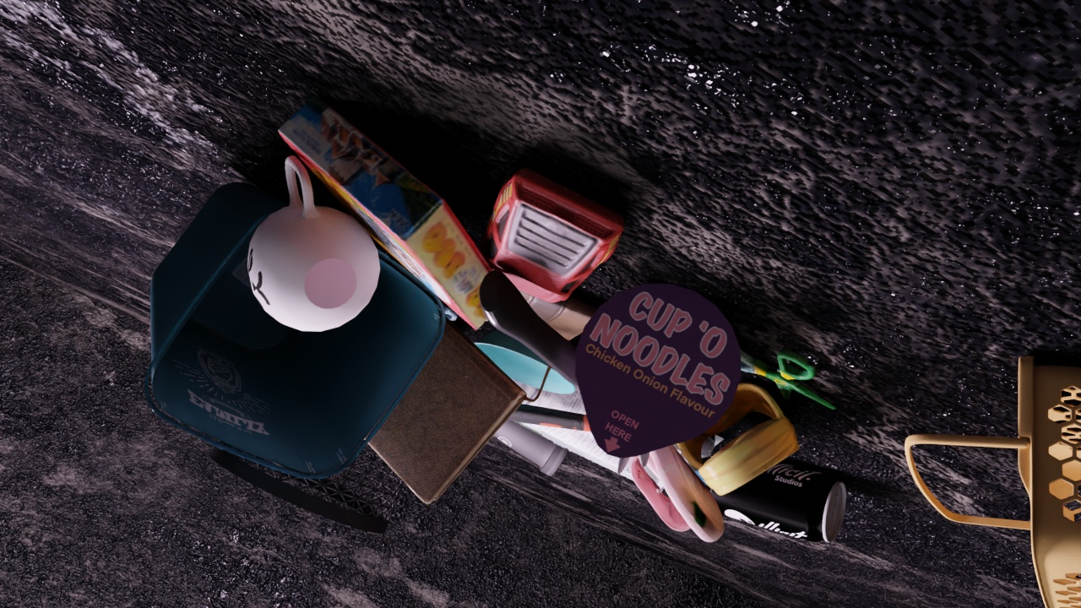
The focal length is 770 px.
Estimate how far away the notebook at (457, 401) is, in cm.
77.5
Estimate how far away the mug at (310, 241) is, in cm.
54.7
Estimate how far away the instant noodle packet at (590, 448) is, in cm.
96.4
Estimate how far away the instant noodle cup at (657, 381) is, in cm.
62.8
